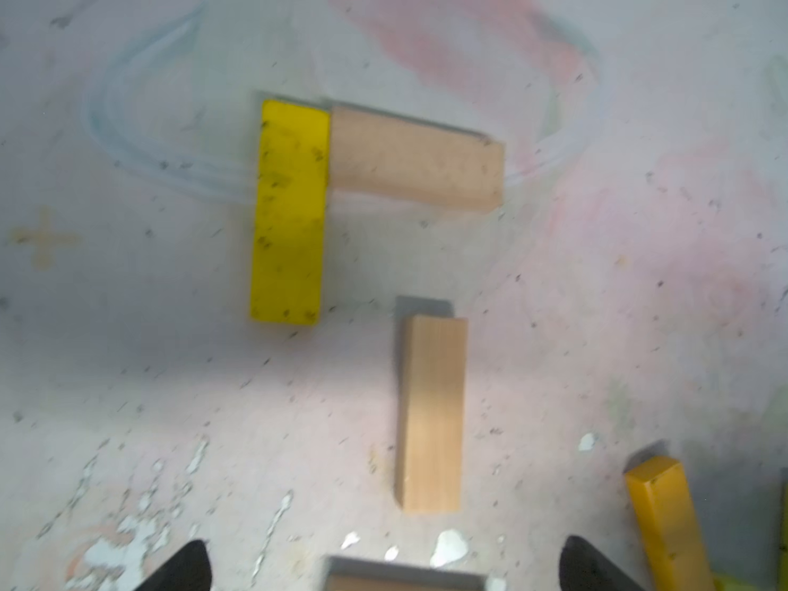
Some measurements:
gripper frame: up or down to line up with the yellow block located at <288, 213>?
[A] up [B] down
A
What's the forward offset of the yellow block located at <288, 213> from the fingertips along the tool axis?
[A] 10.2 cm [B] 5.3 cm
A
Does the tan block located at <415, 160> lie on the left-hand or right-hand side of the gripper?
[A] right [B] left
A
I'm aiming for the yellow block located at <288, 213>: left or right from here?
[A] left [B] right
A
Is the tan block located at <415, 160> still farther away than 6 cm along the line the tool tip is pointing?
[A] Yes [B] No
A
